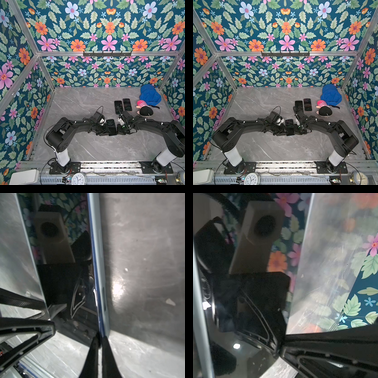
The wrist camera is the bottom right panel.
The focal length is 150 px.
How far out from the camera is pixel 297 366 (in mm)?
128

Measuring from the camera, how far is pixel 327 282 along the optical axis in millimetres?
266

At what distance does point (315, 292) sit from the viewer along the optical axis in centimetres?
22.8

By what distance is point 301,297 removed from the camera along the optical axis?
18.3 cm

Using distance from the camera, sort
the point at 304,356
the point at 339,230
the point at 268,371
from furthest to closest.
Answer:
the point at 339,230 → the point at 268,371 → the point at 304,356

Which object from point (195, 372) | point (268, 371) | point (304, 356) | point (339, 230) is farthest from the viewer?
point (339, 230)

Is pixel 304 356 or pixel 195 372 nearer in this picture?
pixel 195 372

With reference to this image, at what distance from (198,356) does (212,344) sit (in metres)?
0.011

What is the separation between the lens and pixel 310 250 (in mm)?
154

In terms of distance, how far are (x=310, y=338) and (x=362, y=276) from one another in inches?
22.50

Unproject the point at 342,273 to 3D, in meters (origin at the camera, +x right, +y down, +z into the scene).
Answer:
(0.098, -0.018, 0.342)

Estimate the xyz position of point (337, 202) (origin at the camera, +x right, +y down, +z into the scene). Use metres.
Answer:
(0.042, -0.069, 0.169)

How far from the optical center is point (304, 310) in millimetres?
211

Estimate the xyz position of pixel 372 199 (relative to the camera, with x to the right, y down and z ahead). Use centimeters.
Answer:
(11.9, -11.8, 30.0)

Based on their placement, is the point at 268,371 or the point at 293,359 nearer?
the point at 293,359

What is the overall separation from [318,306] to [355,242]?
0.419 feet

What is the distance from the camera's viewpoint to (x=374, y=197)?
0.309 meters

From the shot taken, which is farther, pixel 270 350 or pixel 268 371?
pixel 268 371

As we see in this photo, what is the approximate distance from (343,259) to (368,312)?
423 mm

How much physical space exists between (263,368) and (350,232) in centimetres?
21.9

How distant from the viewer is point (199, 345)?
6.2 cm

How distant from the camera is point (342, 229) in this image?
0.222 metres

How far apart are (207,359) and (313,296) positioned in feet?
0.573
